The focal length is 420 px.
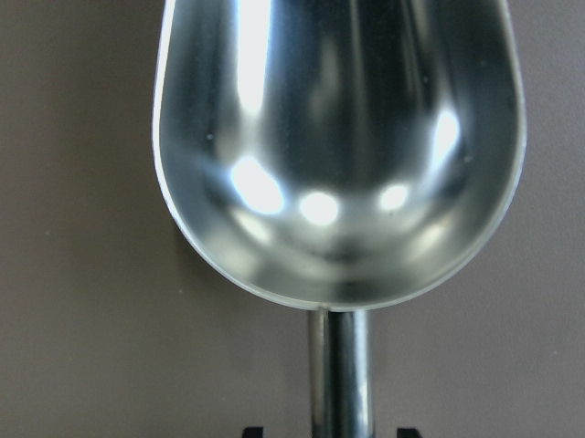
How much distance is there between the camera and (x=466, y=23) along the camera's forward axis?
120mm

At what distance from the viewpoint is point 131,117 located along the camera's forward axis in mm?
153

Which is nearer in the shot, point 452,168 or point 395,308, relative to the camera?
point 452,168

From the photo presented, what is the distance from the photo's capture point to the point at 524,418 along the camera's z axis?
0.17 m

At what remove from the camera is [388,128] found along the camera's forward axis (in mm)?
131

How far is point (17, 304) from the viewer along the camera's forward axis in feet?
0.55

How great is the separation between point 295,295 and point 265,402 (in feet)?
0.26

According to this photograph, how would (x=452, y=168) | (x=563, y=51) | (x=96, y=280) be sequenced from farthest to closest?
1. (x=96, y=280)
2. (x=563, y=51)
3. (x=452, y=168)

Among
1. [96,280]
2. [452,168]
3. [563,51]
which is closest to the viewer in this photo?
[452,168]

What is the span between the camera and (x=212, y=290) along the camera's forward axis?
0.542 feet

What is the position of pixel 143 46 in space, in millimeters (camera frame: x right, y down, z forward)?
(-52, -60, 148)

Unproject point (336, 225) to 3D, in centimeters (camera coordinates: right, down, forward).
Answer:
(1.4, 0.3, 13.3)

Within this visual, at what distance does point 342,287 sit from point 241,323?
0.06m

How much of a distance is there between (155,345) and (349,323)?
0.09 m

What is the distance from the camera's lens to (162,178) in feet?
0.38

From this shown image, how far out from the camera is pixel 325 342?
0.387 feet

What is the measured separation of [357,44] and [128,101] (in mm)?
83

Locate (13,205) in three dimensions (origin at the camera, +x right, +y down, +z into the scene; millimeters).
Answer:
(-107, -5, 161)

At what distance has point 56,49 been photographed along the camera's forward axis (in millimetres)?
149

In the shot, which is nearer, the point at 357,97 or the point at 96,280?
the point at 357,97

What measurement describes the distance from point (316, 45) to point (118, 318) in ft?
0.42

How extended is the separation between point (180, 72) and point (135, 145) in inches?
1.74

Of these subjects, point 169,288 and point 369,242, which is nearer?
point 369,242
